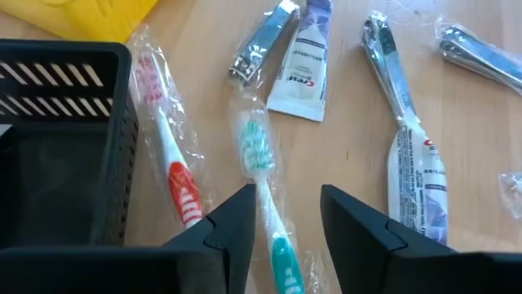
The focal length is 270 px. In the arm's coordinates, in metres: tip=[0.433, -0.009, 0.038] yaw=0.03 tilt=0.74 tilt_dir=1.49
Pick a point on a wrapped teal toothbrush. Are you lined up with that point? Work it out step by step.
Wrapped teal toothbrush: at (263, 167)
Going straight down, the gripper lands at: (275, 210)
Error right in the image ≈ -0.007 m
Error up in the image ≈ 0.021 m
Image right, in the arm's axes = (cos(yaw), sin(yaw)) = (cos(0.03), sin(0.03)) = (1.000, 0.030)
Image up, in the arm's axes = (-sin(yaw), cos(yaw)) = (-0.030, 1.000)
Move = error right × image right + error up × image up = -0.007 × (1.000, 0.030) + 0.021 × (-0.030, 1.000) = (-0.008, 0.021) m
Target = tip + move = (0.433, -0.009) + (-0.008, 0.021) = (0.425, 0.012) m
Distance to move = √((-0.008)² + 0.021²) = 0.022 m
Lined up (within 0.02 m)? 0.022 ≥ 0.02, so no
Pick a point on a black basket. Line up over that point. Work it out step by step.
Black basket: at (57, 139)
Going straight down, the gripper lands at: (275, 210)
Error right in the image ≈ -0.125 m
Error up in the image ≈ 0.039 m
Image right, in the arm's axes = (cos(yaw), sin(yaw)) = (cos(0.03), sin(0.03)) = (1.000, 0.030)
Image up, in the arm's axes = (-sin(yaw), cos(yaw)) = (-0.030, 1.000)
Move = error right × image right + error up × image up = -0.125 × (1.000, 0.030) + 0.039 × (-0.030, 1.000) = (-0.126, 0.035) m
Target = tip + move = (0.433, -0.009) + (-0.126, 0.035) = (0.307, 0.026) m
Distance to move = √((-0.126)² + 0.035²) = 0.131 m
Lined up before moving (within 0.02 m)? 0.131 ≥ 0.02, so no
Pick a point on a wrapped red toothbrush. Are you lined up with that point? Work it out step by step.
Wrapped red toothbrush: at (170, 154)
Going straight down, the gripper lands at: (275, 210)
Error right in the image ≈ -0.059 m
Error up in the image ≈ 0.029 m
Image right, in the arm's axes = (cos(yaw), sin(yaw)) = (cos(0.03), sin(0.03)) = (1.000, 0.030)
Image up, in the arm's axes = (-sin(yaw), cos(yaw)) = (-0.030, 1.000)
Move = error right × image right + error up × image up = -0.059 × (1.000, 0.030) + 0.029 × (-0.030, 1.000) = (-0.060, 0.027) m
Target = tip + move = (0.433, -0.009) + (-0.060, 0.027) = (0.373, 0.018) m
Distance to move = √((-0.060)² + 0.027²) = 0.066 m
Lined up (within 0.02 m)? 0.066 ≥ 0.02, so no
